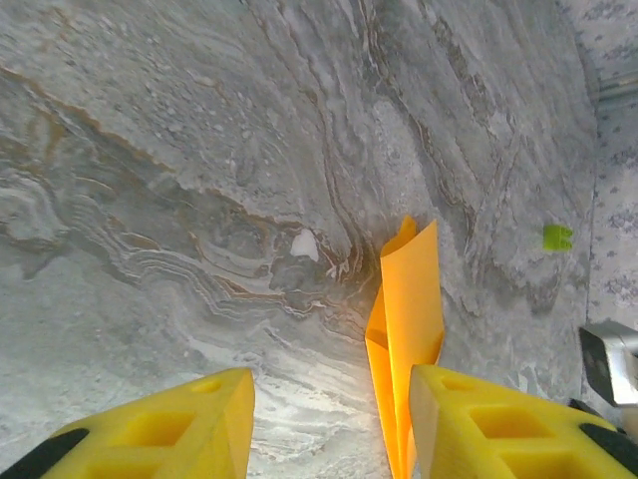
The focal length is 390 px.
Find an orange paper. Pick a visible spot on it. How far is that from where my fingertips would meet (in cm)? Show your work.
Where the fingertips would meet: pixel (329, 387), depth ≈ 9.3 cm
Orange paper: pixel (404, 333), depth ≈ 27.2 cm
Ahead = object depth − fingertip depth = 27.2 − 9.3 = 17.9 cm
Right of the fingertips ≈ 5.5 cm
Down from the fingertips ≈ 3.0 cm
Straight-line distance = √(ahead² + right² + down²) = √(17.9² + 5.5² + 3.0²) = 19.0 cm
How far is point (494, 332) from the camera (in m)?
0.40
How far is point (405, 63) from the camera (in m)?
0.30
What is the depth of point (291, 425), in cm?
22.9
